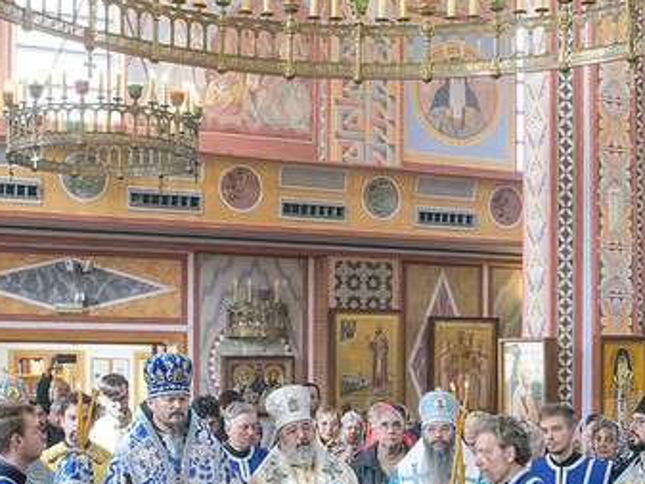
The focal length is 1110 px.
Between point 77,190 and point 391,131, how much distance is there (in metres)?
5.03

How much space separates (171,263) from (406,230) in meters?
3.01

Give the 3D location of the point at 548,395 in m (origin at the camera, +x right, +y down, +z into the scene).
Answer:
(1.97, 1.33, 9.49)

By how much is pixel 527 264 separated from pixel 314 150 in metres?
6.02

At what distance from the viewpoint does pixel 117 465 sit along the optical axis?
5.06m

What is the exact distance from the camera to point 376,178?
1378 cm

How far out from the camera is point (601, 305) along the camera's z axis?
9.58 m

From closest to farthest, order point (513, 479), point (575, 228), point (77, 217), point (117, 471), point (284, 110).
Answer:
point (513, 479), point (117, 471), point (575, 228), point (77, 217), point (284, 110)

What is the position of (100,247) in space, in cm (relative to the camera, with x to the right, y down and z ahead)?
(-270, 8, 1363)

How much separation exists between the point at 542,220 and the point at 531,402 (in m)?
1.61

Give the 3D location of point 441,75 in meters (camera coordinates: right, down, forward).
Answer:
(0.58, -0.81, 5.43)

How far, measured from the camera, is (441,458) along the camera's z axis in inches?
217

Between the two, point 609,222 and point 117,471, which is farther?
point 609,222

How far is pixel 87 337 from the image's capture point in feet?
44.8

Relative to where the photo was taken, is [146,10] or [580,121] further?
[580,121]

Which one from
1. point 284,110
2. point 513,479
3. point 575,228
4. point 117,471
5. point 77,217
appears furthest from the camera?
point 284,110

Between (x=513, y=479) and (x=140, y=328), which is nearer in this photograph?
(x=513, y=479)

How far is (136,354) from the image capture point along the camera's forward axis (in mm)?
14057

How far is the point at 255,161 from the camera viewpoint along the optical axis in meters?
13.2

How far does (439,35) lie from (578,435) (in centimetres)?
385

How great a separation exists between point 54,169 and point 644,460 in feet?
21.2

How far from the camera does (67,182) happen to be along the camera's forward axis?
40.6 feet

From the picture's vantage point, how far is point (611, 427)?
21.0ft
